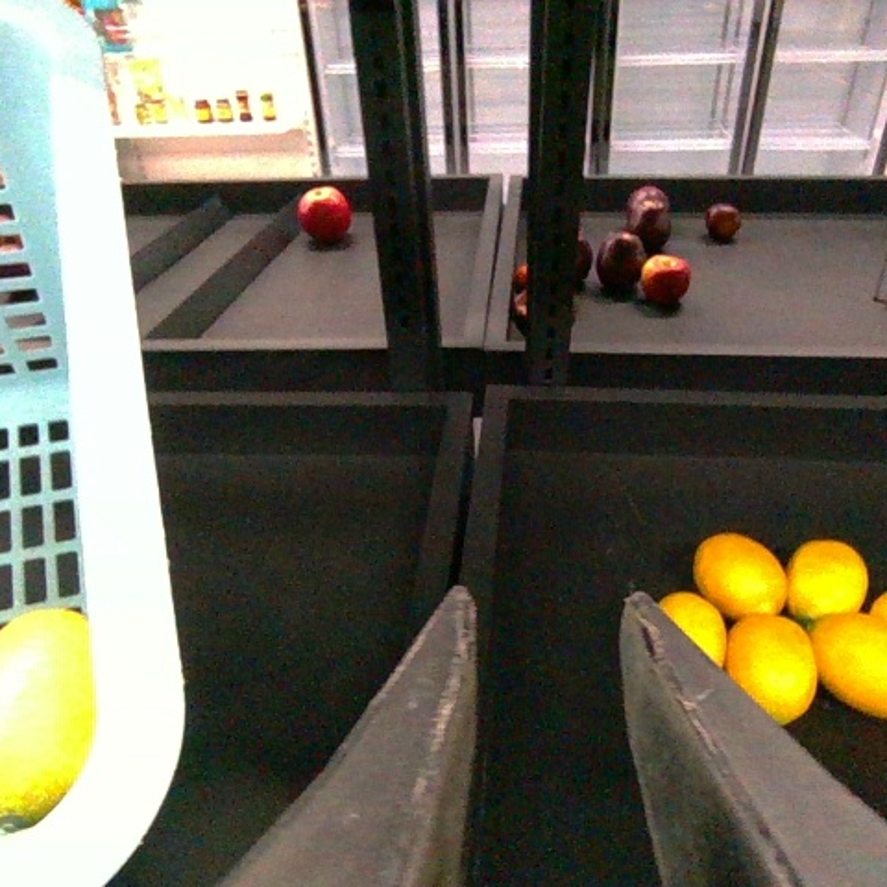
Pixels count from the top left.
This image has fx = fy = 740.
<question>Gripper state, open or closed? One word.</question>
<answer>Open</answer>
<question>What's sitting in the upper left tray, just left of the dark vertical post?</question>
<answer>A red apple</answer>
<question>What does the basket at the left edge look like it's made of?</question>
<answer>It looks like molded plastic.</answer>
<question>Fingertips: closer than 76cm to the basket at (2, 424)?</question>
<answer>Yes</answer>
